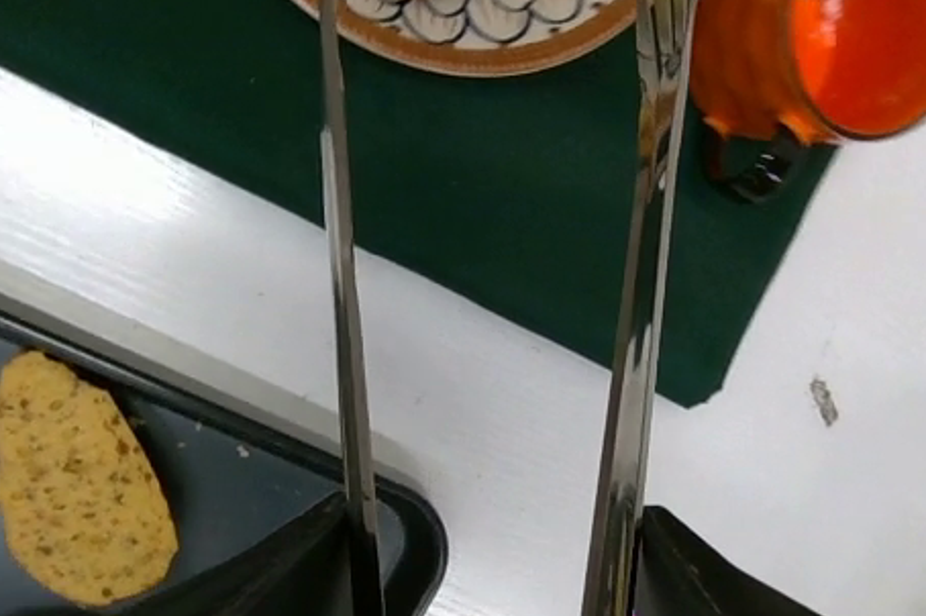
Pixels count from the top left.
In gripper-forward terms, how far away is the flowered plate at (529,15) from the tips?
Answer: 236 millimeters
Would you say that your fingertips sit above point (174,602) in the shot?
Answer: yes
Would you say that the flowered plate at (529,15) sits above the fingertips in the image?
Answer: yes
